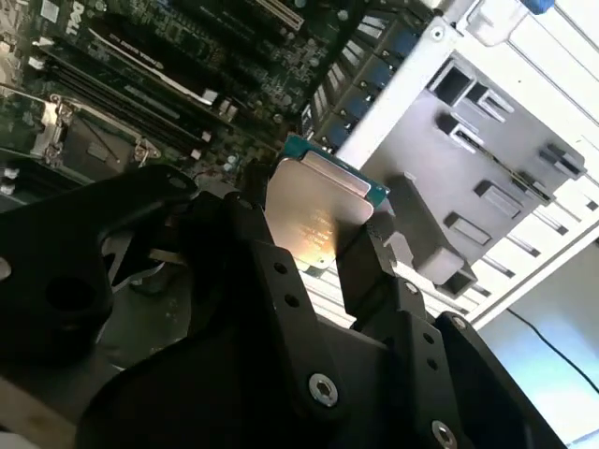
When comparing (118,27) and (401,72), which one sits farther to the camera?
(118,27)

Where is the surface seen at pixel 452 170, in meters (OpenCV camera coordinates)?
(0.162, -0.056, 0.389)

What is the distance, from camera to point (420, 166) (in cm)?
38.6

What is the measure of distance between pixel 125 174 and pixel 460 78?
11.84 inches

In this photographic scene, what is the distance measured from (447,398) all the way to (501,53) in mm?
364

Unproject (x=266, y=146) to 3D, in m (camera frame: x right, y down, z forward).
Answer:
(-0.031, -0.074, 0.355)

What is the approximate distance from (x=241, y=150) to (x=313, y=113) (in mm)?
100

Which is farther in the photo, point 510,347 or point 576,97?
point 510,347

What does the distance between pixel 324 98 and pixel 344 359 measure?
22.9 cm

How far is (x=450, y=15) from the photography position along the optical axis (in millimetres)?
167

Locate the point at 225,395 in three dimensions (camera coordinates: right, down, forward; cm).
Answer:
(-1.3, 3.0, 6.4)

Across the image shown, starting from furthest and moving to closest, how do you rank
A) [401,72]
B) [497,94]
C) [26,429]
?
[497,94]
[401,72]
[26,429]

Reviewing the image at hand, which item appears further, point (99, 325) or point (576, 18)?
point (576, 18)

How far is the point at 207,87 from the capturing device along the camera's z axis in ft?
0.86

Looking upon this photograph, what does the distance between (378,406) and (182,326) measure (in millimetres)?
290

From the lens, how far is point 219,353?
0.07m

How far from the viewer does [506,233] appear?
0.43m

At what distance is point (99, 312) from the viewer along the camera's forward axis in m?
0.06

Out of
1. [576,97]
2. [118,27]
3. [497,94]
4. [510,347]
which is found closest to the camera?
[118,27]

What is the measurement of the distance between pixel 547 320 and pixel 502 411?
568mm

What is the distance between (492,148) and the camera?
37.6 cm

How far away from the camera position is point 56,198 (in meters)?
0.08

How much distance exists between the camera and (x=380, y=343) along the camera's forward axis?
9.2cm
